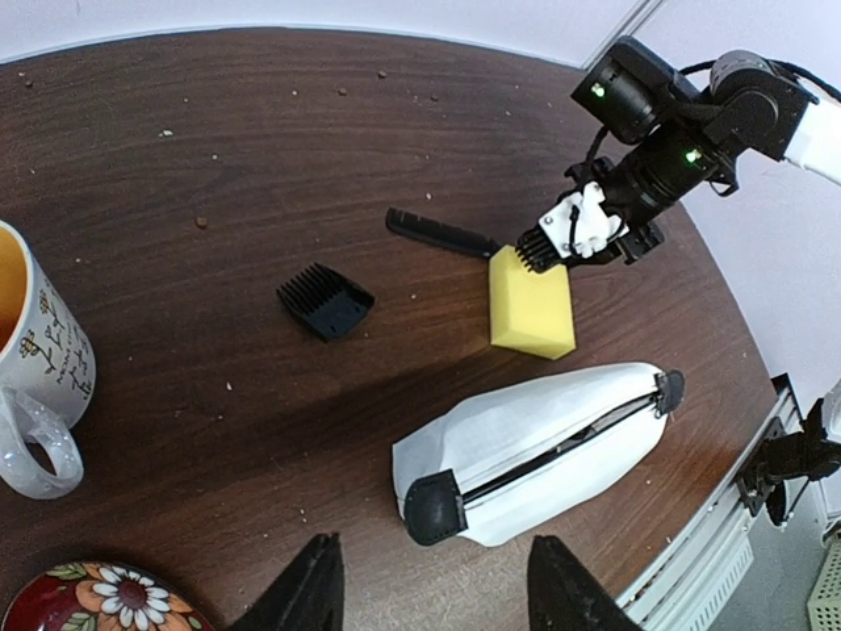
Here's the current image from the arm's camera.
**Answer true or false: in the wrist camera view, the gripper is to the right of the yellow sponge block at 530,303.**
false

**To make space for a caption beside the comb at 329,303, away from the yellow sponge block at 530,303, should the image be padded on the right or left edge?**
left

